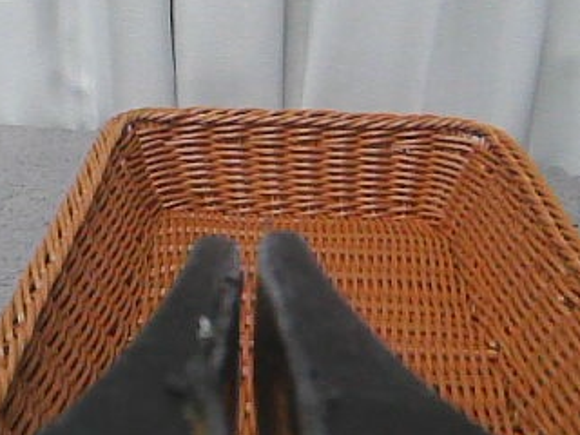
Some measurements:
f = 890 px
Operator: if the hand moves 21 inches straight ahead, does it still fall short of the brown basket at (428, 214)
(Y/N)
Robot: N
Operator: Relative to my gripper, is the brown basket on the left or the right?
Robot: right
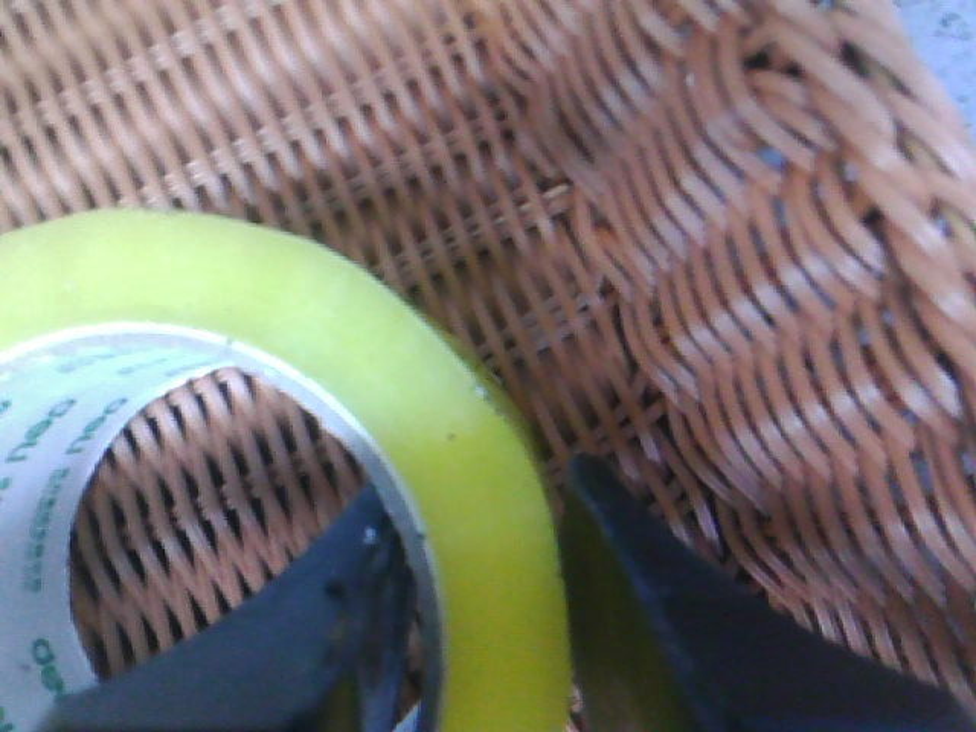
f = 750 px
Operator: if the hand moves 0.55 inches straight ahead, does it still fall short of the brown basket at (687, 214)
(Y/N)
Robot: Y
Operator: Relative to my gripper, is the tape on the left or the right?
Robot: left
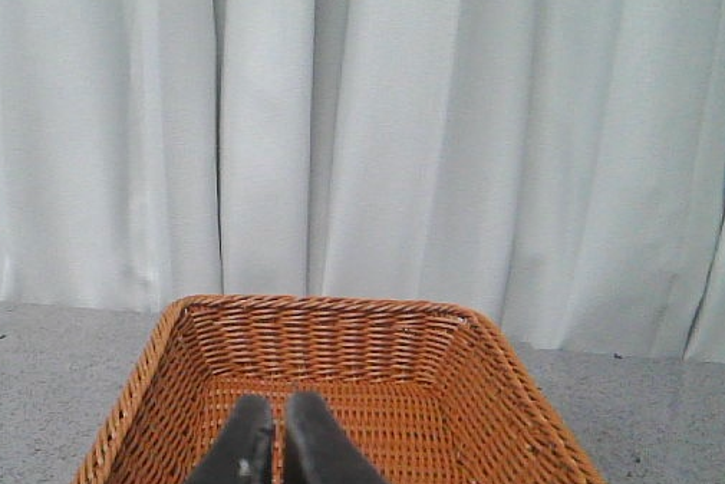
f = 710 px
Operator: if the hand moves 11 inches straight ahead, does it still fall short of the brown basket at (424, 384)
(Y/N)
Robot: Y
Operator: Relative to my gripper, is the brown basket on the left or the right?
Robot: right
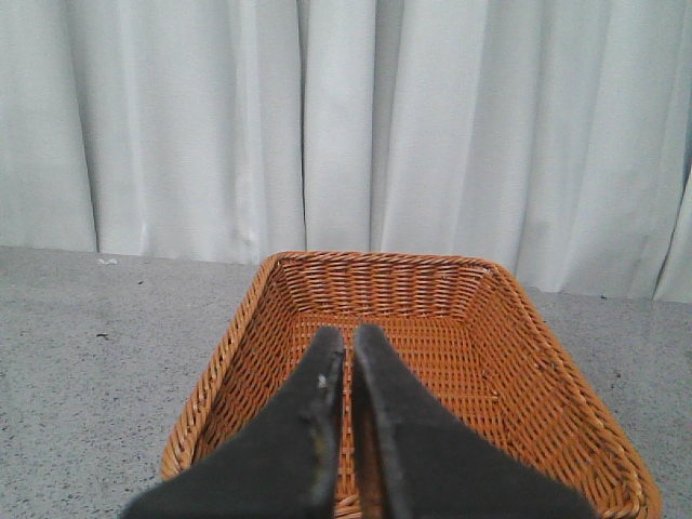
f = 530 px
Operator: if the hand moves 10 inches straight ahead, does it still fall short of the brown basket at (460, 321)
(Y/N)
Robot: Y
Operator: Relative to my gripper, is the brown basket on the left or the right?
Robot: right
